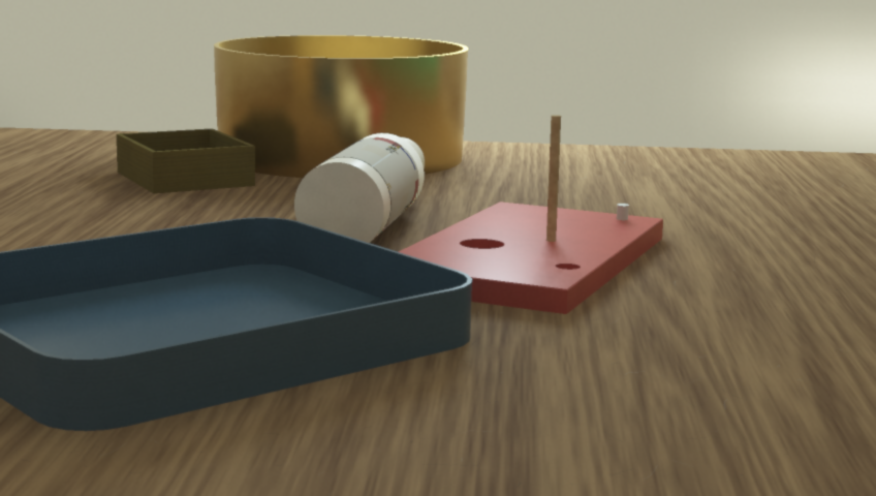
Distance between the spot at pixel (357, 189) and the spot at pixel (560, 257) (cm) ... 11.3
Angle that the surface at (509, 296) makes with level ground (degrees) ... 90
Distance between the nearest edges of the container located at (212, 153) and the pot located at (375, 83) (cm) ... 0.9
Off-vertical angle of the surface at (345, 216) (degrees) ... 0
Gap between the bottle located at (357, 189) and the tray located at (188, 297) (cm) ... 3.7
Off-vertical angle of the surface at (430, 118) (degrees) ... 2
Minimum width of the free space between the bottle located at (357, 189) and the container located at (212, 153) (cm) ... 8.6
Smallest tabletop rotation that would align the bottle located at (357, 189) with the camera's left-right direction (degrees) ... 79
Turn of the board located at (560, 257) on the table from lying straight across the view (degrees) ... 67
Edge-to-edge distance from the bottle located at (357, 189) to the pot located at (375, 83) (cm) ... 6.4
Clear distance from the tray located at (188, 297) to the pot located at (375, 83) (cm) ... 23.9
